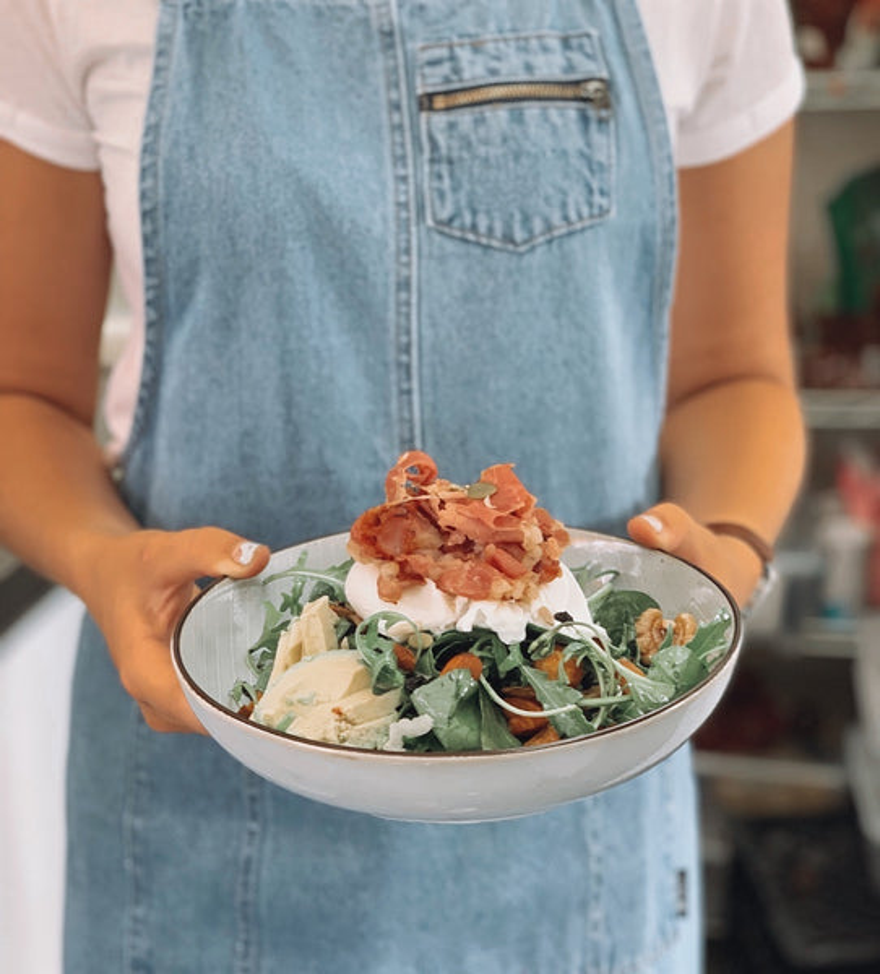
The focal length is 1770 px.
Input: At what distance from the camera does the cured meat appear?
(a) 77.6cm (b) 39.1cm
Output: (a) 77.6cm
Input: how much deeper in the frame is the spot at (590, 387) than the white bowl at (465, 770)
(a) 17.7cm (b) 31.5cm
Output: (b) 31.5cm
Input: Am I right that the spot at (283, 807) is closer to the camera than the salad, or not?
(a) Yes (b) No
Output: (b) No
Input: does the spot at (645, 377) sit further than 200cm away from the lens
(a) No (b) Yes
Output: (a) No
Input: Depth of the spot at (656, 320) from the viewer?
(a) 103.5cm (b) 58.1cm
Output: (a) 103.5cm
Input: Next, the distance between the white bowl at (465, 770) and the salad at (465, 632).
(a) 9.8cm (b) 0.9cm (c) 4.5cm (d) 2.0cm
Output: (a) 9.8cm
